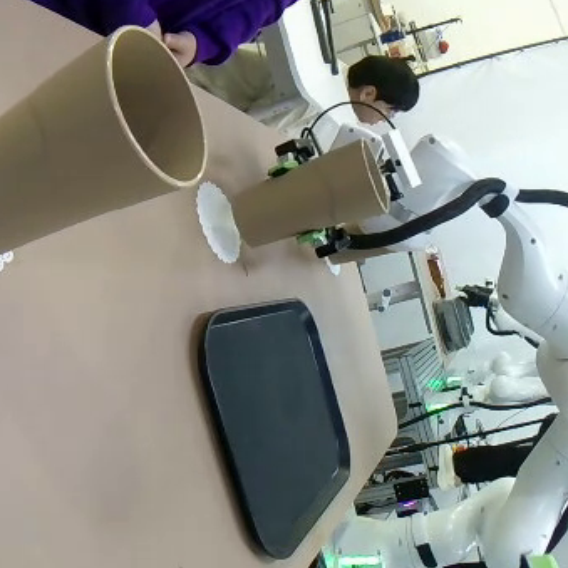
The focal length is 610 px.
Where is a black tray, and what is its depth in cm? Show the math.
Position in the image: (265, 374)
Endpoints: (246, 307), (309, 529)
Size in the image = √((309 - 246)² + (529 - 307)²) = 231 px
Actual size ≈ 26.4 cm
Depth = focal length × actual size / size in the image = 610 × 26.4 / 231 = 69.7 cm
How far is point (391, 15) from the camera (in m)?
3.52
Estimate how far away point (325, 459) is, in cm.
82.1
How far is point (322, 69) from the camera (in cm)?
152.9
